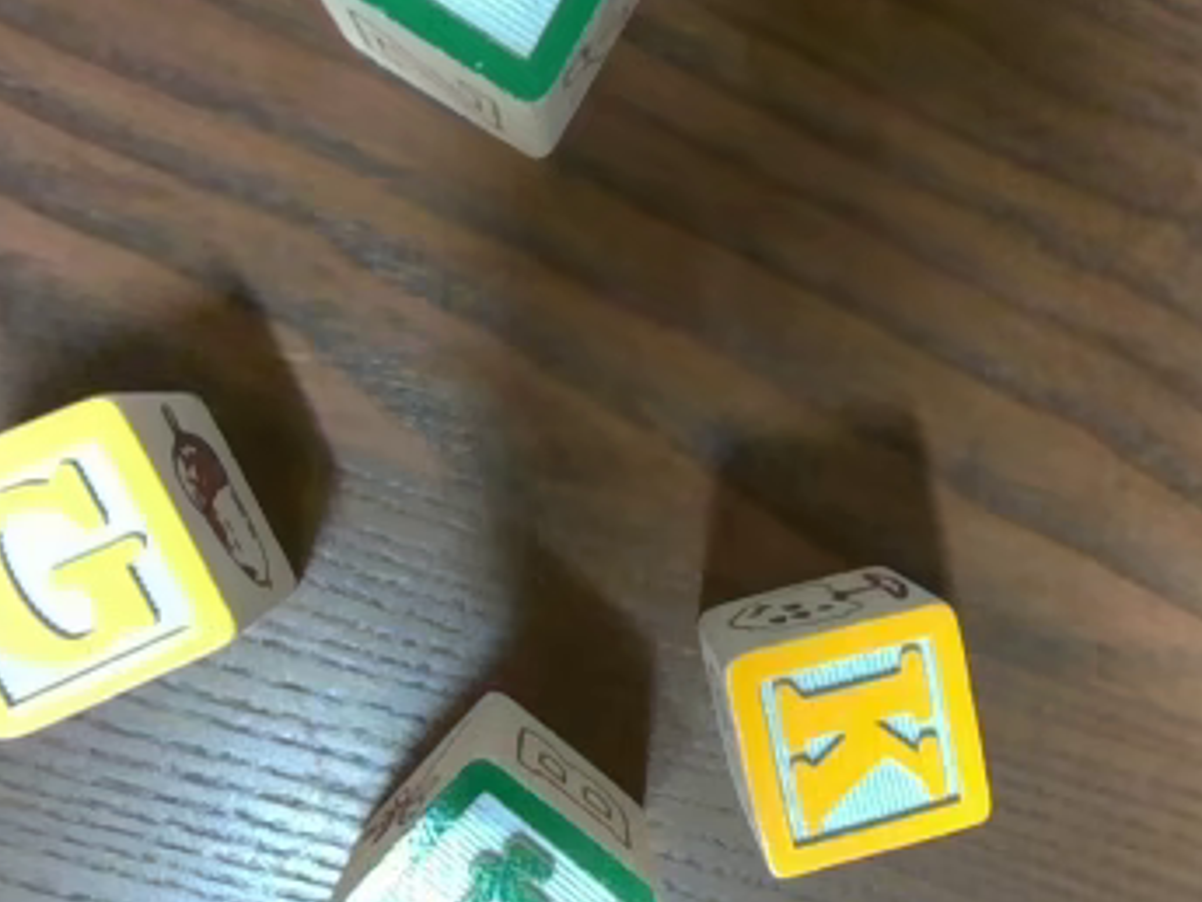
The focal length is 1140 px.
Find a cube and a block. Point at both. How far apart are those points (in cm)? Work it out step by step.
Cube: at (836, 652), depth ≈ 14.0 cm
Block: at (75, 550), depth ≈ 12.3 cm
Gap in the image plane ≈ 8.5 cm
Depth gap = 14.0 − 12.3 = 1.7 cm
Straight-line distance = √(gap in the image plane² + depth gap²) = √(8.5² + 1.7²) = 8.7 cm
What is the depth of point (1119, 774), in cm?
18.3
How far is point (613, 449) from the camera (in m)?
0.161
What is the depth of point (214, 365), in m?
0.150
